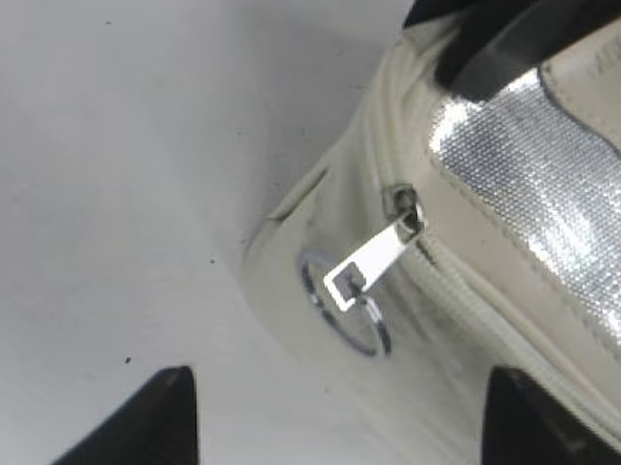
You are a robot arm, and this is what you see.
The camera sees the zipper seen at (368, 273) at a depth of 153 mm.
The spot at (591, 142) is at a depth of 171 mm.
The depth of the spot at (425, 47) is 154 mm.
